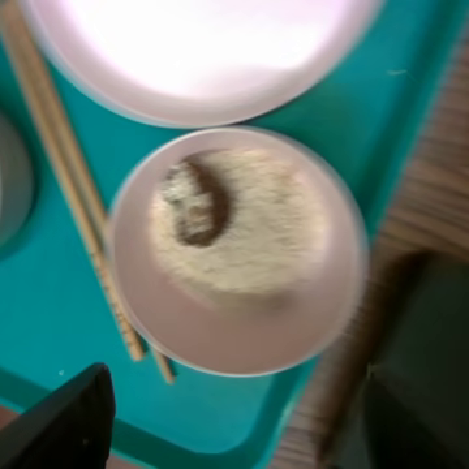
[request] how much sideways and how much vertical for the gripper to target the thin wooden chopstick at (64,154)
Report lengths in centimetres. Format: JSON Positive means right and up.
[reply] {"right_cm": -10.1, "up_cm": 1.1}
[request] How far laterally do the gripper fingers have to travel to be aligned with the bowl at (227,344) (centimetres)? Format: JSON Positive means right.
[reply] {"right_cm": -0.5}
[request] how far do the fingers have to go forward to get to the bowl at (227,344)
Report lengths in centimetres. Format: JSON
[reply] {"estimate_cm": 11.0}
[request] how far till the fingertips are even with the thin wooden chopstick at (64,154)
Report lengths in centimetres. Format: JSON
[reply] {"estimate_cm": 16.9}
